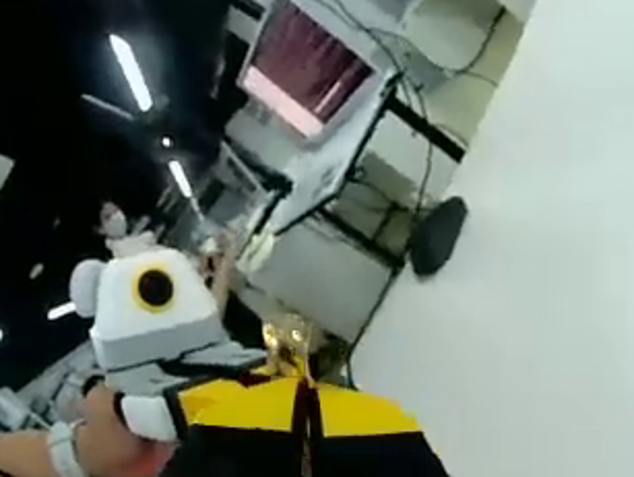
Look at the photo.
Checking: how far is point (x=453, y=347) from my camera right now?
about 34.7 cm
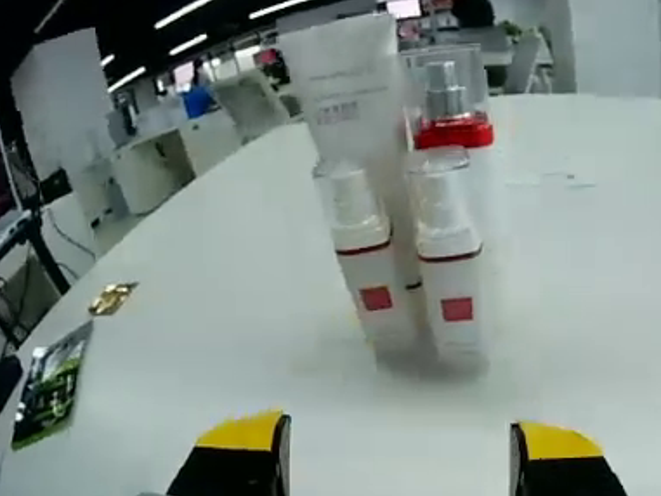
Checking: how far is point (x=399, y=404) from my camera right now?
about 18.4 cm
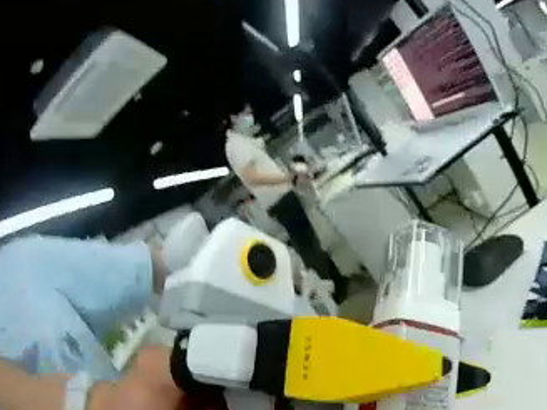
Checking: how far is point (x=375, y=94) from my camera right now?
about 451.3 cm
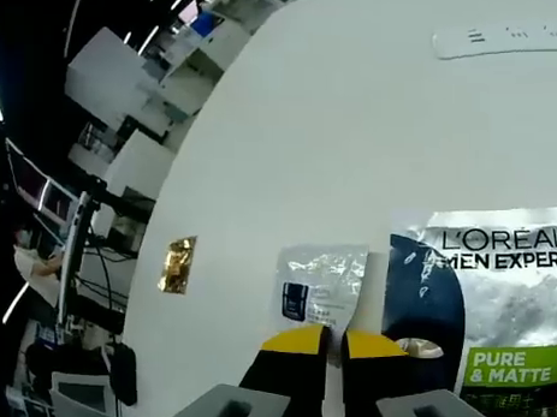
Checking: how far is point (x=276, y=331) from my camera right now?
about 15.0 cm
